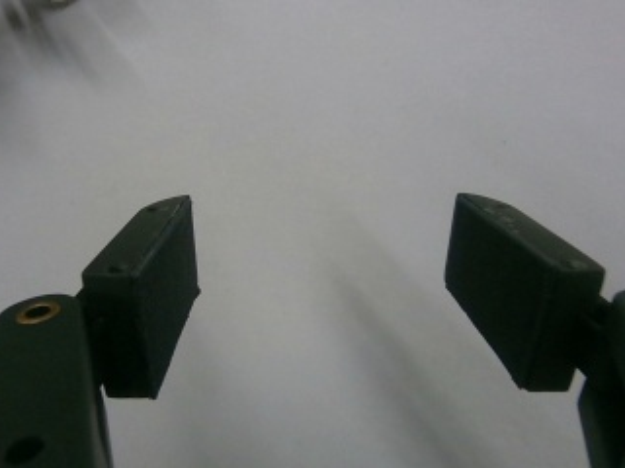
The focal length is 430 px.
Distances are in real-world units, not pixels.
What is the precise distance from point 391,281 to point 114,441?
0.117m

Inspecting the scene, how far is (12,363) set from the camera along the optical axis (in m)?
0.058

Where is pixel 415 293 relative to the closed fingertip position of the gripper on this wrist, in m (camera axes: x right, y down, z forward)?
(0.034, 0.013, 0.044)

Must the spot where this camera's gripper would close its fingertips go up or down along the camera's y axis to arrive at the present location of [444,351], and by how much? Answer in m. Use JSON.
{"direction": "down", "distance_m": 0.031}

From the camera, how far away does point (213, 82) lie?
247mm

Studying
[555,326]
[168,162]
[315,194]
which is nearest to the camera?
[555,326]

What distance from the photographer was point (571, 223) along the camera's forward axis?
0.161 meters

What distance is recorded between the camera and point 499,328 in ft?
0.292

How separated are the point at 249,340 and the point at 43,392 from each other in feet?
0.353

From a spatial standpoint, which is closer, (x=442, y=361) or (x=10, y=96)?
(x=442, y=361)

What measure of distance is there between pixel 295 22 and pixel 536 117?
15.3cm

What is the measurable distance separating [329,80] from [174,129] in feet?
0.291

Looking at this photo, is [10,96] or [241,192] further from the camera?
[10,96]

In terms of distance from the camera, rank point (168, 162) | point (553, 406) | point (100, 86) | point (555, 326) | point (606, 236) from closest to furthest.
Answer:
point (555, 326)
point (553, 406)
point (606, 236)
point (168, 162)
point (100, 86)

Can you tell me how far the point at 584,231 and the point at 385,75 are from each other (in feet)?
0.397

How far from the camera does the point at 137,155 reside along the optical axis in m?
0.227

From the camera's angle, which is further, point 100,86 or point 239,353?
point 100,86

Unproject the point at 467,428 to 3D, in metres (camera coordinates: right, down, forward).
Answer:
(0.047, 0.059, 0.131)

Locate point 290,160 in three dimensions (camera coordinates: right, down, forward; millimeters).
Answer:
(-11, -35, 202)

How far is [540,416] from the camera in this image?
12.9 cm

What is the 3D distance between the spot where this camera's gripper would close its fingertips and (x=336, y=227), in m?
0.067

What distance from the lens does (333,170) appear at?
19.5 centimetres

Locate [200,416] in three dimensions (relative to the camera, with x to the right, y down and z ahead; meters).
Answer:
(-0.040, 0.065, 0.147)

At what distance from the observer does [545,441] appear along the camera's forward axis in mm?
126

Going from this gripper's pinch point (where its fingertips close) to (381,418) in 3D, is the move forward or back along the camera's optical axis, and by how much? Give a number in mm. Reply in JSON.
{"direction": "forward", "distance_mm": 24}

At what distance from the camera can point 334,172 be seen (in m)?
0.194

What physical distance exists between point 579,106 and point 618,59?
0.117 ft
